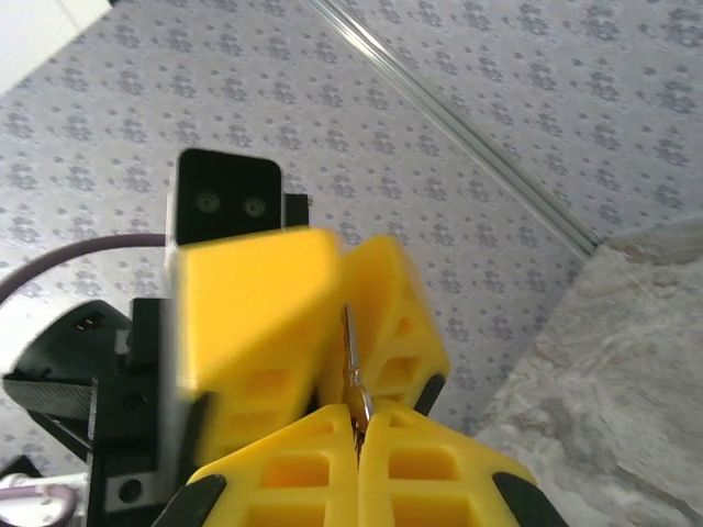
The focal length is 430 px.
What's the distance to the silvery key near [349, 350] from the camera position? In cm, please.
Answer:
9.6
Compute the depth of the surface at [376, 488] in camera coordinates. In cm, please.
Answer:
6.0
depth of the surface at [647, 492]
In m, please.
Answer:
0.378
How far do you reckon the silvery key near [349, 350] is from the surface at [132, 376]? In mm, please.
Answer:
79
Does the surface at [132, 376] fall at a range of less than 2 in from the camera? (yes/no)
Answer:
No
